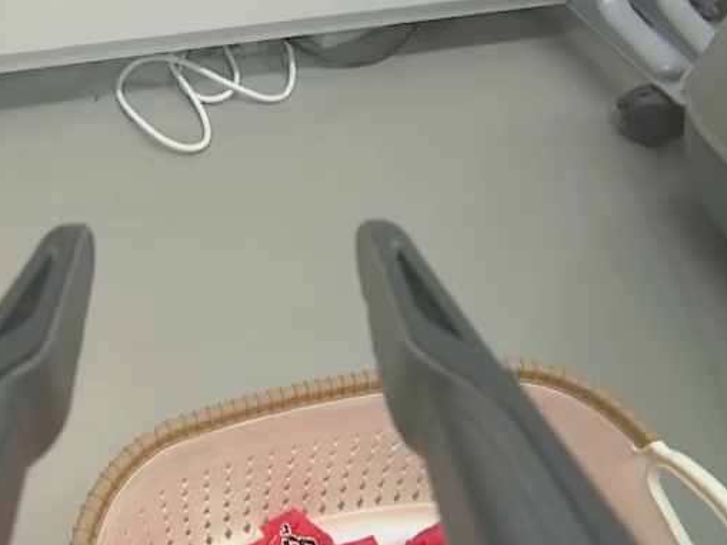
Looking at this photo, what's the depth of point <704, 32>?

78.0 centimetres.

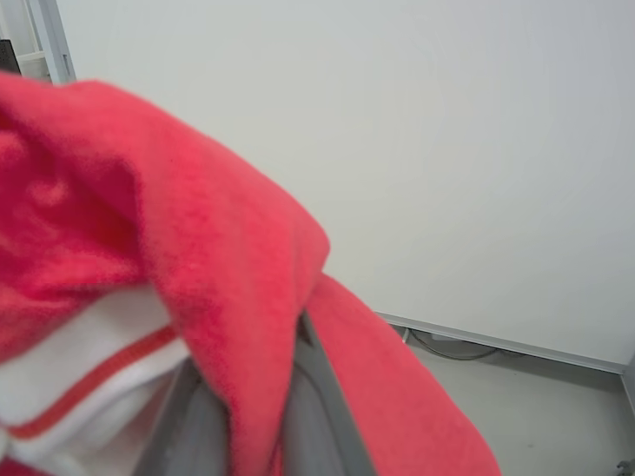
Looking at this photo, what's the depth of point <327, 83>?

59.9 centimetres.

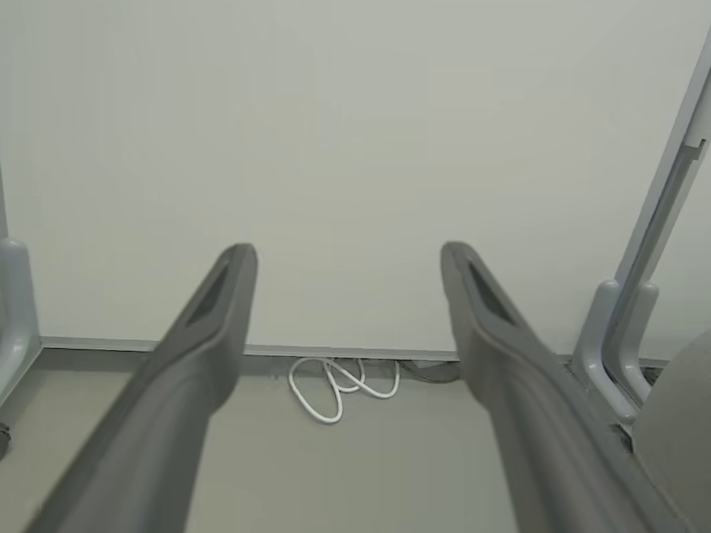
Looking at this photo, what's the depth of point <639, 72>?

68.0 centimetres.

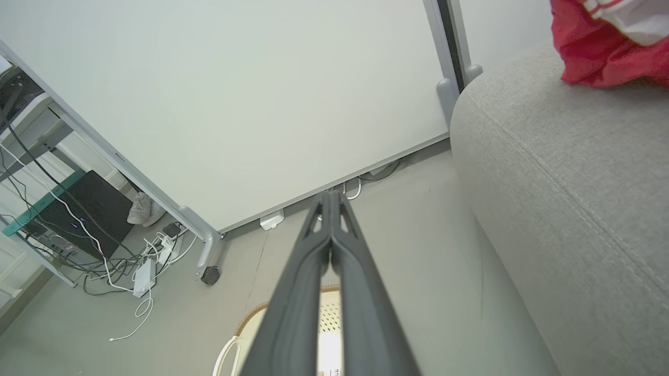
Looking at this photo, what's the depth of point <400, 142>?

79.1 centimetres.

